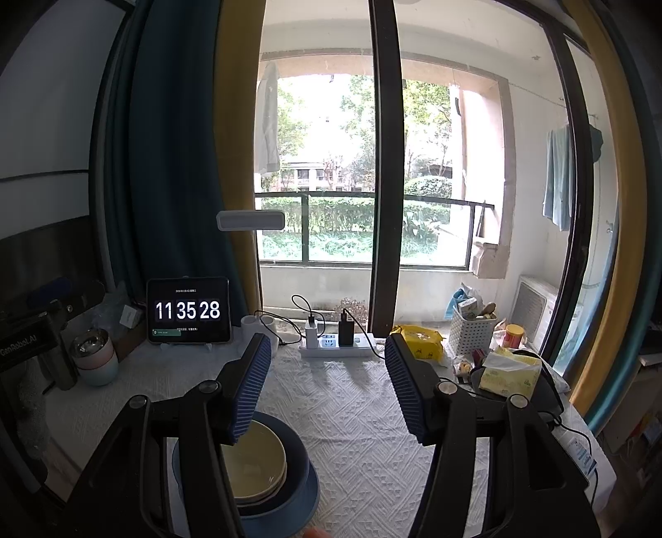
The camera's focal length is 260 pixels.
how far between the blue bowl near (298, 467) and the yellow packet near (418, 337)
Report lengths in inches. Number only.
16.5

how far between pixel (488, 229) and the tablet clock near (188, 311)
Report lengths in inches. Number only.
91.6

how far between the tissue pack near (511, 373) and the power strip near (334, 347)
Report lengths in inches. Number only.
16.1

